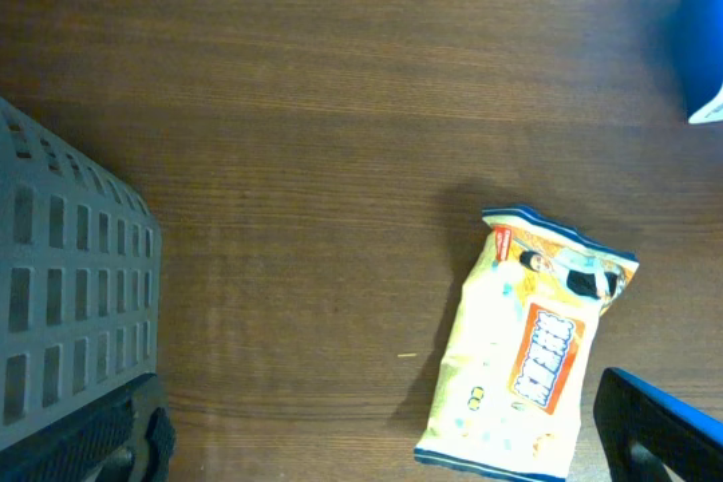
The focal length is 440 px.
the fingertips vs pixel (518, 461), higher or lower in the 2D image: higher
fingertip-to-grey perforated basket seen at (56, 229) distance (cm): 19.1
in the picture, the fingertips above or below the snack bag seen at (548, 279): below
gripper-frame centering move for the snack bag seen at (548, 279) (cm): right by 12.7, down by 10.3
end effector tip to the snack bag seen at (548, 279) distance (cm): 27.5
